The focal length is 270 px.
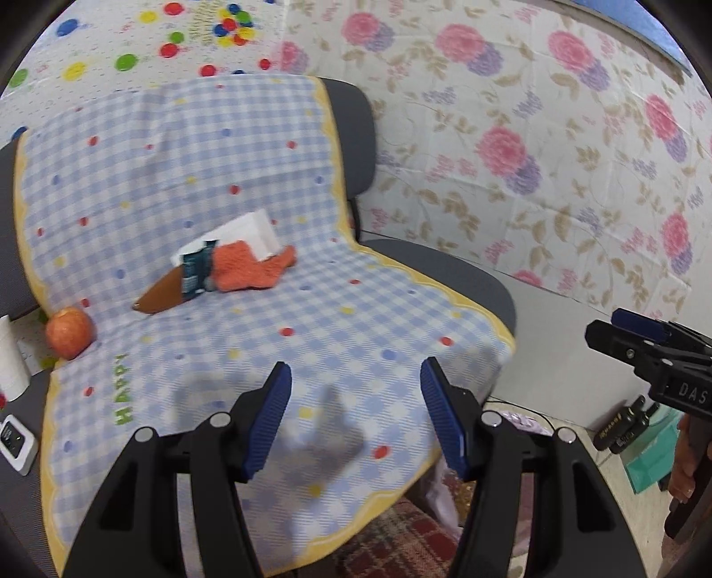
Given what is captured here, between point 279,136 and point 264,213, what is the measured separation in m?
0.14

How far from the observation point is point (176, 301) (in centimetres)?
34.0

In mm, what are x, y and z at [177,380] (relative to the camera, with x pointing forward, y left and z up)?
(214, 169, -76)

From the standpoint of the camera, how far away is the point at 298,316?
1.047ft

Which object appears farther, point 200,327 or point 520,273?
point 520,273

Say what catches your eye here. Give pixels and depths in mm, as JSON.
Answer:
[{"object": "brown-and-teal foil wrapper", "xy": [176, 289], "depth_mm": 336}, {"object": "chair", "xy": [356, 133], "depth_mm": 477}, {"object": "blue checked cloth", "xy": [266, 337], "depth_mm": 278}]

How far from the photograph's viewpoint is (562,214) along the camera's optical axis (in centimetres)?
44.7

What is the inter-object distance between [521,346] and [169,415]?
0.76 metres

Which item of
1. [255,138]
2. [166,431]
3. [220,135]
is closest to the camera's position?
[166,431]

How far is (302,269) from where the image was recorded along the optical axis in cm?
44.0

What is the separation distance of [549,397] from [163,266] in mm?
1004

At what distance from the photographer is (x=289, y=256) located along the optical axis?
1.372ft

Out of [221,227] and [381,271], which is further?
[381,271]

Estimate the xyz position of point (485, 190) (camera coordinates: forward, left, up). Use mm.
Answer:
(519, -287, 242)

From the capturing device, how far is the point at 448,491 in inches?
12.25

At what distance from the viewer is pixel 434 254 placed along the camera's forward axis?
481 mm

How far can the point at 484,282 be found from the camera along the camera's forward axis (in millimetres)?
409

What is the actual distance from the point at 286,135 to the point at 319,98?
0.364 ft
